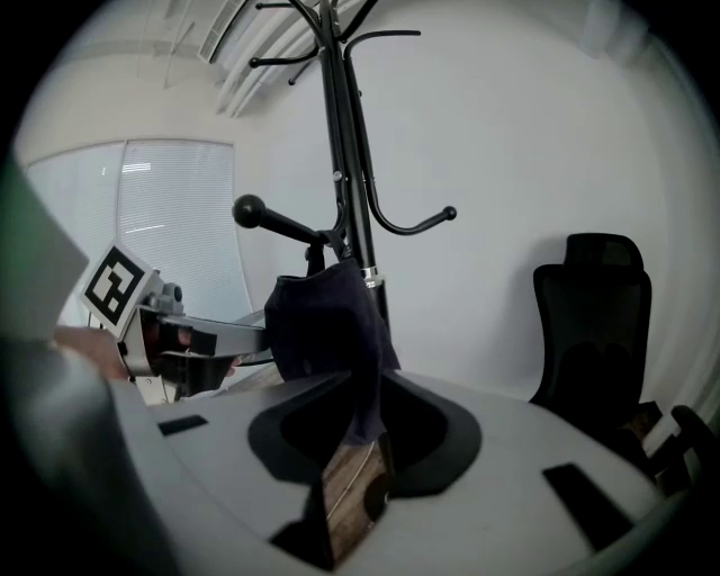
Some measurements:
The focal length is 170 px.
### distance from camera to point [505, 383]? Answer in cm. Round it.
64 centimetres.

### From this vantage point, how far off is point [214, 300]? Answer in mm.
1261 millimetres.

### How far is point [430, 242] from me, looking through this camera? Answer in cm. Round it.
74 centimetres.

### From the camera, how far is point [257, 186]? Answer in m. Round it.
1.47 metres.

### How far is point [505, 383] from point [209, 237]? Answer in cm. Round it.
239 centimetres.

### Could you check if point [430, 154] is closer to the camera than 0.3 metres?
No.

